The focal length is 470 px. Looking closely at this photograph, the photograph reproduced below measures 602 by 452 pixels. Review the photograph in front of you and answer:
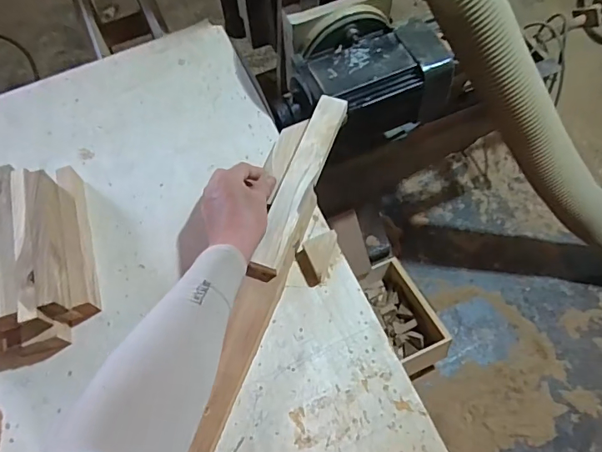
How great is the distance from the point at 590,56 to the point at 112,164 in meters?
2.027

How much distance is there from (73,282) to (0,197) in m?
0.146

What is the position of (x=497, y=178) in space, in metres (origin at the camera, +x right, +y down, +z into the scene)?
(0.753, -0.184, 1.788)

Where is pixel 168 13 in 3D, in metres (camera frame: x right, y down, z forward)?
(-0.629, -1.004, 2.205)

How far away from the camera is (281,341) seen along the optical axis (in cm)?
56.7

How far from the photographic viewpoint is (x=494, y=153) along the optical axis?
6.037ft

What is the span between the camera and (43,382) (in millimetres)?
564

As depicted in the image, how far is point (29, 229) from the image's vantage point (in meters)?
0.561

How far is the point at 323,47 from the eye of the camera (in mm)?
869

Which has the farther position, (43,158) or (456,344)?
(456,344)

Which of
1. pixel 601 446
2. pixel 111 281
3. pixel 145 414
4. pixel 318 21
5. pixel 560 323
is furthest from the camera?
pixel 560 323

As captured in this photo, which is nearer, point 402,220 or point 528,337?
point 528,337

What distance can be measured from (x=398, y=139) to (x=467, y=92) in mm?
218

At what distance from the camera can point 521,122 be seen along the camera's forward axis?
3.663 ft

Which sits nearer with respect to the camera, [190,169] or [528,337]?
[190,169]

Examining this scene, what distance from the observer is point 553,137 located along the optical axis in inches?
45.48

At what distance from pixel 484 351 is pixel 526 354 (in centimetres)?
13.2

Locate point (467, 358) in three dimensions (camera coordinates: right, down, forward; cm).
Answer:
(52.4, 41.6, 146.9)

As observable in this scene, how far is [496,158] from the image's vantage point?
1843 millimetres

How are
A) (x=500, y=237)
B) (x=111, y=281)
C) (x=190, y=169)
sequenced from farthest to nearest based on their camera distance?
(x=500, y=237) → (x=190, y=169) → (x=111, y=281)

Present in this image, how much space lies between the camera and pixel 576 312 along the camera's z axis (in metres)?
1.529

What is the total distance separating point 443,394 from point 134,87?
1.207 metres

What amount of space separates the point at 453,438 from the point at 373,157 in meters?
0.844
